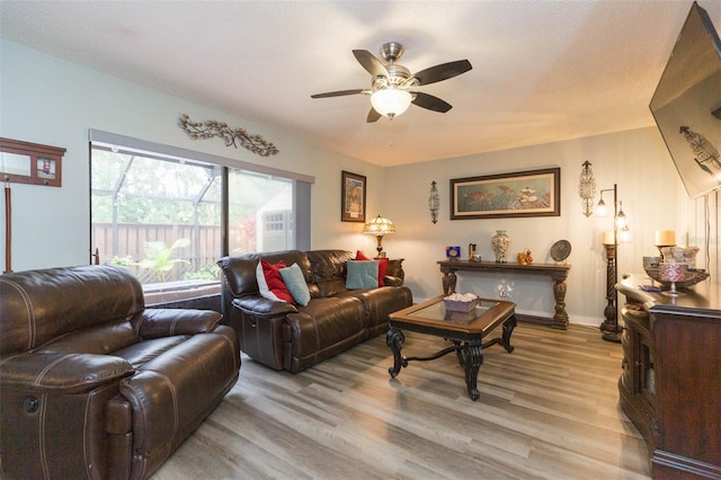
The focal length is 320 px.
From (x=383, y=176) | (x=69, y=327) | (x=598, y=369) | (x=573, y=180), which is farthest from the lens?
(x=383, y=176)

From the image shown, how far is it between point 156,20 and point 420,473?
2.96 m

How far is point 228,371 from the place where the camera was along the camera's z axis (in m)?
2.12

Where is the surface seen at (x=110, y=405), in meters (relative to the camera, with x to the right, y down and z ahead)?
(-1.11, 0.73, 1.42)

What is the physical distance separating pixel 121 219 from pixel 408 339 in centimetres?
315

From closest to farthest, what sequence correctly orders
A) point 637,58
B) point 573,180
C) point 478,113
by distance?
1. point 637,58
2. point 478,113
3. point 573,180

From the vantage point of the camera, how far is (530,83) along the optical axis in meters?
2.73

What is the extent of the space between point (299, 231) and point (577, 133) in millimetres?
3850

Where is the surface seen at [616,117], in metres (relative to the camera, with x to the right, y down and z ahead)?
(2.81, -1.34, 3.50)

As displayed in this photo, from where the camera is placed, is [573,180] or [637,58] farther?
[573,180]

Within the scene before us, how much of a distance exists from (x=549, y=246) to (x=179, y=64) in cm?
470

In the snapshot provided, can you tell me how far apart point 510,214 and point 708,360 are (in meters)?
3.39

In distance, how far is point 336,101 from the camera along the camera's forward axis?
3113 millimetres

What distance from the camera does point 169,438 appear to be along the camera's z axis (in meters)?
1.58

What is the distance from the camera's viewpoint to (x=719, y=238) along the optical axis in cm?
258

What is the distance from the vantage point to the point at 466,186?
16.5 ft

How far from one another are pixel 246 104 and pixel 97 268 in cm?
198

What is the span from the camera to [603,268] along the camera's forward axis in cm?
407

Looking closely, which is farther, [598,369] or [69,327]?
[598,369]

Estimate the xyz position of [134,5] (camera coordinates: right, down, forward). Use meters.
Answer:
(-1.29, -1.34, 1.82)

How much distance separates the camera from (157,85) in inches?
110

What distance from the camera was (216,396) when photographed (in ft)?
6.59

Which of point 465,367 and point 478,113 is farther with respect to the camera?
point 478,113
